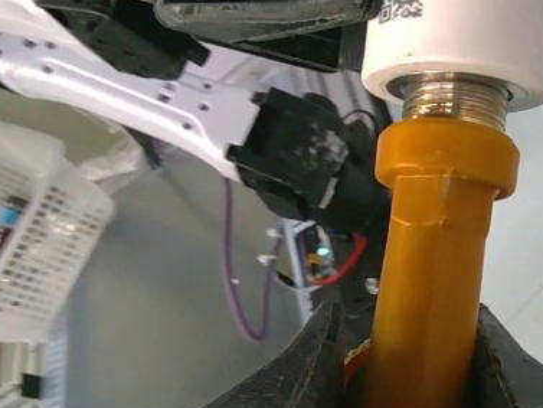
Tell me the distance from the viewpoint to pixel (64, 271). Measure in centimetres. about 83.4 centimetres
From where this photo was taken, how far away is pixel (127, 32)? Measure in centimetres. about 30.4 centimetres
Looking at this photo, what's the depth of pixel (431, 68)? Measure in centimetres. about 10.6 centimetres
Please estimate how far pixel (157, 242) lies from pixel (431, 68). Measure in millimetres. about 690 millimetres
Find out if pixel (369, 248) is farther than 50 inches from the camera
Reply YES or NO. NO
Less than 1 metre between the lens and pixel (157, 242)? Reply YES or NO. YES
